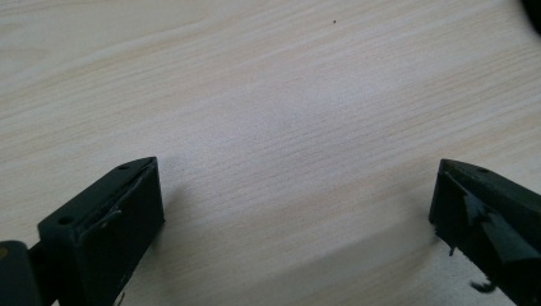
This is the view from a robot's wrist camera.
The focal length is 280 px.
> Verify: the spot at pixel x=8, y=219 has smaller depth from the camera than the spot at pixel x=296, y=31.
Yep
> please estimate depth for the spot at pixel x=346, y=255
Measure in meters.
0.093
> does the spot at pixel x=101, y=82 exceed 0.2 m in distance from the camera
Nope
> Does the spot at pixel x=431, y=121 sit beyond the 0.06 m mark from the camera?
Yep
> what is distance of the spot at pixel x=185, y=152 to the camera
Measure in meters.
0.107
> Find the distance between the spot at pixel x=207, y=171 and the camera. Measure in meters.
0.105
